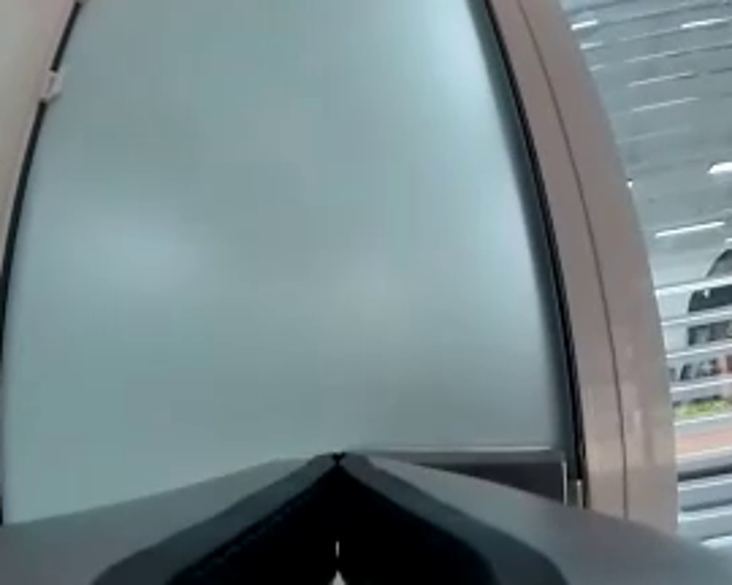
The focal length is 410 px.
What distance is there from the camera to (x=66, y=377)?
48.2 centimetres

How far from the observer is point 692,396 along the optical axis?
22.9cm

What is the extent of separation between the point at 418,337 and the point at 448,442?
0.079 meters

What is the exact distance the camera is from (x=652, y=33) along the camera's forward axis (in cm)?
26.4

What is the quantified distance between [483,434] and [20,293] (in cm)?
75.2

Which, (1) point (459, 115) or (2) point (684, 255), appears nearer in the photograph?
(2) point (684, 255)

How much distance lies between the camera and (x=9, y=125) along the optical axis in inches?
22.69

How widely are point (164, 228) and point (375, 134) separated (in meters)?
0.265

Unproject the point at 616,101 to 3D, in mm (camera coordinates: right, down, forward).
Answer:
(196, -143, 270)

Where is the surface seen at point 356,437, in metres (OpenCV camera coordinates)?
(-0.007, 0.112, 0.311)

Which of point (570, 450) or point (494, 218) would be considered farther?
point (494, 218)

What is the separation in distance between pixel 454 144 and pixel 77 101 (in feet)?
2.311

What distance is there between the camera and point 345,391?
1.050ft

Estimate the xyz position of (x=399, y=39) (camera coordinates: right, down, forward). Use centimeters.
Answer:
(3.4, -23.9, 34.6)

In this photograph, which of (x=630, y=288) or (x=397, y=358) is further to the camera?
(x=397, y=358)

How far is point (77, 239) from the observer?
0.514m

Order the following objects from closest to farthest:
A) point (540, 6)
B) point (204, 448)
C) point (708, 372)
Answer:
1. point (708, 372)
2. point (540, 6)
3. point (204, 448)

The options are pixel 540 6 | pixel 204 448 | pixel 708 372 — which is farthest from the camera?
pixel 204 448

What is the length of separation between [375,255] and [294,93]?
201 mm

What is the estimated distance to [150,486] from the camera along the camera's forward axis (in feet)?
1.269

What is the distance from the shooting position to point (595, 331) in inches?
9.21

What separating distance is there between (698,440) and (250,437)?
0.341 m

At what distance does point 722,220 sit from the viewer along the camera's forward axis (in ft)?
0.768
